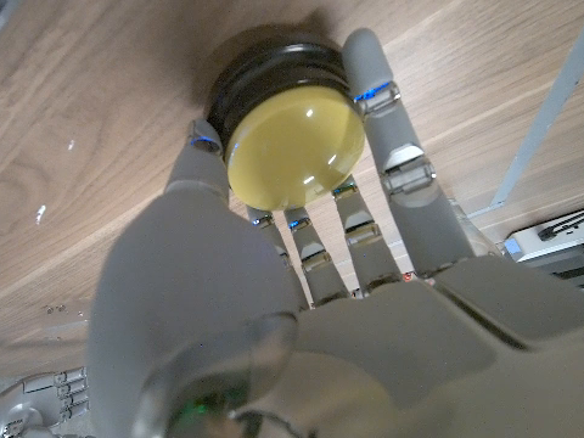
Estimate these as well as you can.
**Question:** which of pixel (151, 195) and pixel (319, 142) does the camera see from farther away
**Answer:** Pixel (151, 195).

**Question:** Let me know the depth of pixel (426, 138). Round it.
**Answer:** 24 centimetres.

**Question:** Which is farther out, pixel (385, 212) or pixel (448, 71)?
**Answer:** Pixel (385, 212).

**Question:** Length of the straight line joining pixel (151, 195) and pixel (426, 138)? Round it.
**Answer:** 23 centimetres.

